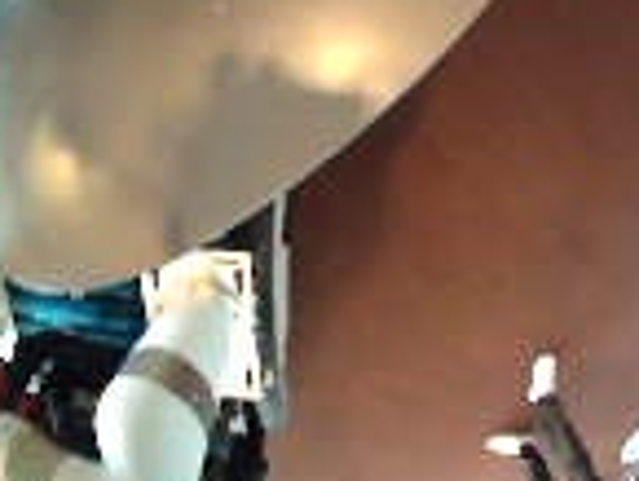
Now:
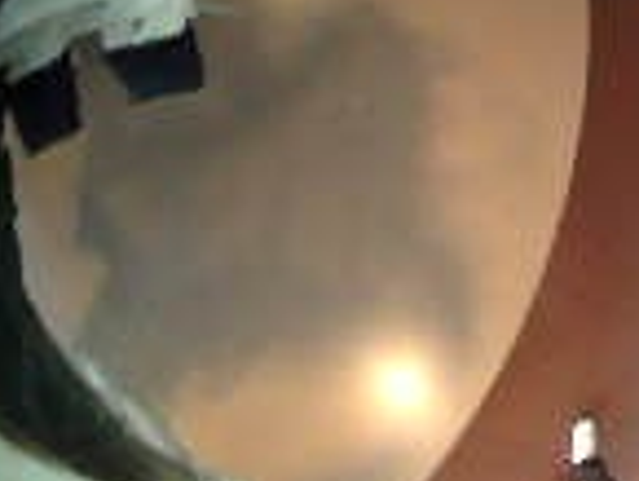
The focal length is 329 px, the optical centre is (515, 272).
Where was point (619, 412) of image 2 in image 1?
[582, 359]
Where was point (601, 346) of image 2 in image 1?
[572, 283]
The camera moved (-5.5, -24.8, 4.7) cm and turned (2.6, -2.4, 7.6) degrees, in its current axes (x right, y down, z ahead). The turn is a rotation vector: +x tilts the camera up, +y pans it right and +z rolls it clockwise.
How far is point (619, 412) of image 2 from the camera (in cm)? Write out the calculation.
Match in image 1: (582, 359)
Lens distortion: too large to triangulate
Depth ≈ 159.8 cm
